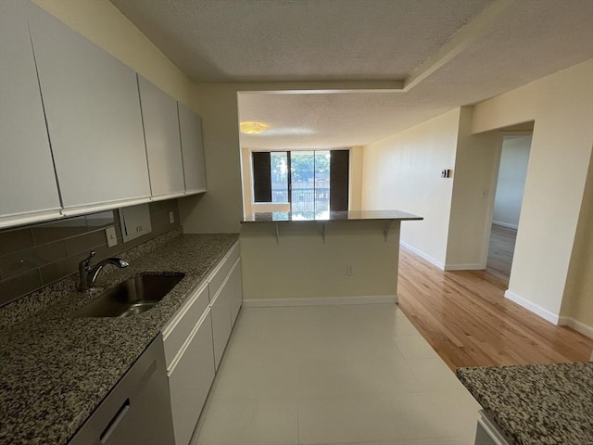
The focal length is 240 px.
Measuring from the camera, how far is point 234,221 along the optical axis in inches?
108

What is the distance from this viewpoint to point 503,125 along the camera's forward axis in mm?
3055

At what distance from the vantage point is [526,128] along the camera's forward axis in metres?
3.39

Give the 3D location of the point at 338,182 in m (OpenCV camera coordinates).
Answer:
(1.45, -1.38, 8.32)

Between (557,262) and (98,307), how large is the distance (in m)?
3.86

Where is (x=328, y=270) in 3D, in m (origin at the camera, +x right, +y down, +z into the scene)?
(0.38, 0.57, 2.90)

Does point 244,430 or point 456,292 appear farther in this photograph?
point 456,292

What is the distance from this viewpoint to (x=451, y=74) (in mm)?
2309

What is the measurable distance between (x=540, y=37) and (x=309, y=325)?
2997 millimetres

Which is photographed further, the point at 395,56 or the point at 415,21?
the point at 395,56

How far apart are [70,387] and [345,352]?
188cm

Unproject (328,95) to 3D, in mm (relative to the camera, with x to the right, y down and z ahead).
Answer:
(384, -1520, 2918)

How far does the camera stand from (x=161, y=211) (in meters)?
2.33

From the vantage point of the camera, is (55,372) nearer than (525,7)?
Yes

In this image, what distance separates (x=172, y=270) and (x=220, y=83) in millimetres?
1994

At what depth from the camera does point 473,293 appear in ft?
10.5

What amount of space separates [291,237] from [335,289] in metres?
0.84

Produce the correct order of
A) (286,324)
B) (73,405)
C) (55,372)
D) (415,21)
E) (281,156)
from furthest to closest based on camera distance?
(281,156), (286,324), (415,21), (55,372), (73,405)

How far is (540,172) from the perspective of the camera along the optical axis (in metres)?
2.59

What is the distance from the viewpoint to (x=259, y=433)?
1452 mm

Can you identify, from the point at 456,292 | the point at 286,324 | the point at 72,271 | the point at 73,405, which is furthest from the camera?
the point at 456,292

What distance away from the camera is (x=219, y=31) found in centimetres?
168

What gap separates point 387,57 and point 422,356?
2560 millimetres
